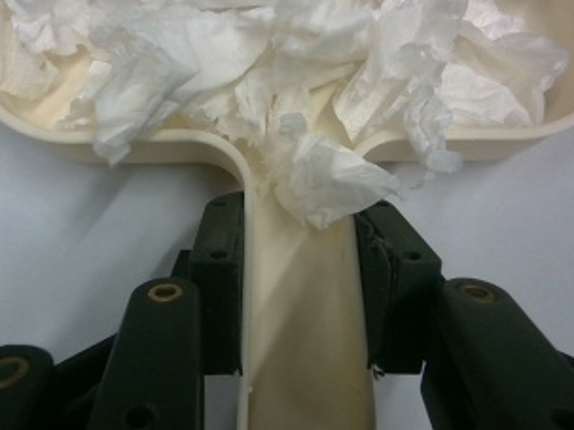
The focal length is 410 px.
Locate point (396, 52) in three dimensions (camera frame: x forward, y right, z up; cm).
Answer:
(9.8, 2.5, 3.8)

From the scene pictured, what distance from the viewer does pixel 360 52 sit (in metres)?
0.098

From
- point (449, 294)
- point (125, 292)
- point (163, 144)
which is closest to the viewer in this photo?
point (449, 294)

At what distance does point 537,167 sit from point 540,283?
0.035 metres

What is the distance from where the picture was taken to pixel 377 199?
0.085 metres

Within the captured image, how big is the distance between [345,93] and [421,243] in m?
0.042

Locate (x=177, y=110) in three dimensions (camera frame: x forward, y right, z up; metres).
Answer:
(0.091, -0.025, 0.024)

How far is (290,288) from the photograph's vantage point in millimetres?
85

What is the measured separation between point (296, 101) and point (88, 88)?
5.0cm

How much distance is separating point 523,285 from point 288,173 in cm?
7.7

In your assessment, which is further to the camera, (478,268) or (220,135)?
(478,268)

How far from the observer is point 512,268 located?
11.9 cm

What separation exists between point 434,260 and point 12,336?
0.107 m

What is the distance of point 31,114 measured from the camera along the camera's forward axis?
0.099m

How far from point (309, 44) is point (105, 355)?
0.077 metres

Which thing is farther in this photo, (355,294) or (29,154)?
(29,154)

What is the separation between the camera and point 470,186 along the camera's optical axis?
0.126 m

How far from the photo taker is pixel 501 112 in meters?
0.102

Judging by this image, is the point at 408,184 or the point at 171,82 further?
the point at 408,184

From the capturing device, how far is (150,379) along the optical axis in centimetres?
5.1

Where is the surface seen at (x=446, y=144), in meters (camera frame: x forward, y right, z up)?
(0.096, 0.036, 0.016)

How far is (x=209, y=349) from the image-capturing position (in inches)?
2.84

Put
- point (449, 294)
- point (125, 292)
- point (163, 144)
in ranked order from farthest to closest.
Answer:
1. point (125, 292)
2. point (163, 144)
3. point (449, 294)
